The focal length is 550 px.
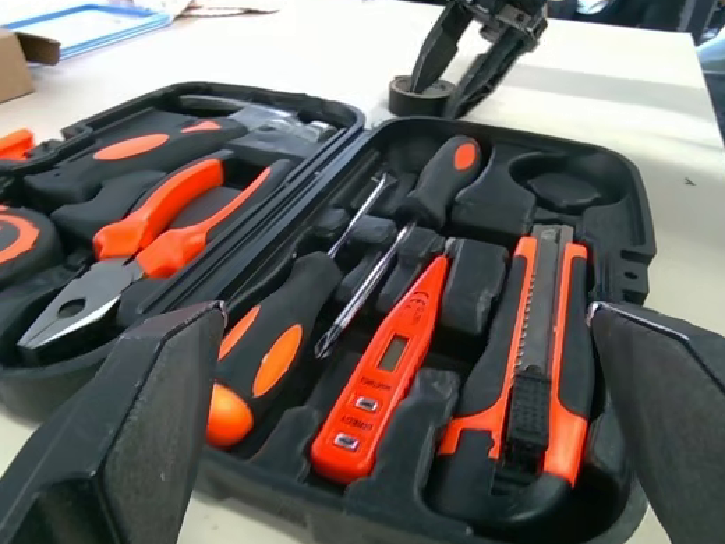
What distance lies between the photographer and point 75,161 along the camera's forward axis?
0.282m

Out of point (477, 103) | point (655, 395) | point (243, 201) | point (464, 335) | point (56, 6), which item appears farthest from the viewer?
point (56, 6)

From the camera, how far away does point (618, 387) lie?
0.093m

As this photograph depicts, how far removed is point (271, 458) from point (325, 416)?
25mm

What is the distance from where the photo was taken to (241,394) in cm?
15.8

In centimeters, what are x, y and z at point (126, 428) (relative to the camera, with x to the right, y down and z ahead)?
(-2.7, 1.8, 6.2)

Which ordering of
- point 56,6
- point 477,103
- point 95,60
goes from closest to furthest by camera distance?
1. point 477,103
2. point 95,60
3. point 56,6

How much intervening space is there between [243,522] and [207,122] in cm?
24.0

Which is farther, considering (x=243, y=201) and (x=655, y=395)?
(x=243, y=201)

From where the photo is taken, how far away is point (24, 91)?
1.484ft

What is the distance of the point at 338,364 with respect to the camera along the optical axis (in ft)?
0.598

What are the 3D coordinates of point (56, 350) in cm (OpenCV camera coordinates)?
(-10.0, 2.6, 17.9)

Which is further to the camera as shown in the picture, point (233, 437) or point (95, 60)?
point (95, 60)

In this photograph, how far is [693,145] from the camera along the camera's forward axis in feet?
1.183

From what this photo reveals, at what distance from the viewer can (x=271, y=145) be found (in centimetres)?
29.9

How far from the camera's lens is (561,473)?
0.453ft

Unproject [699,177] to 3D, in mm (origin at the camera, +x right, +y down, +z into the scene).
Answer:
(199, -56, 325)

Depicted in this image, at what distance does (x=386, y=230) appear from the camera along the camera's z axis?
230mm

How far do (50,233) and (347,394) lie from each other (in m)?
0.149

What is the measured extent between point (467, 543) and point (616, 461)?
5.0cm

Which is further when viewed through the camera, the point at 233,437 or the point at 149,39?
the point at 149,39

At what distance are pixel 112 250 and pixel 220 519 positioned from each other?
4.58 inches

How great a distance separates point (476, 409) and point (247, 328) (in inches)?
2.96
